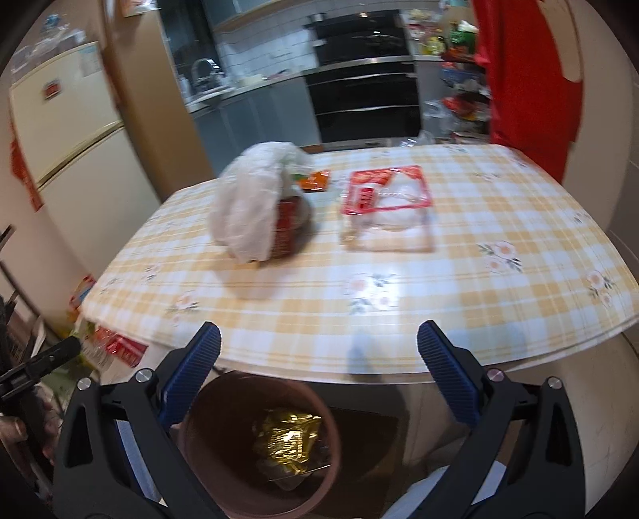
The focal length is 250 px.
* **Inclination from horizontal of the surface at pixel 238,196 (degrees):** 46°
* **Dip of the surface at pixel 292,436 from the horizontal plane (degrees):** 8°
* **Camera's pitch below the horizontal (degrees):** 42°
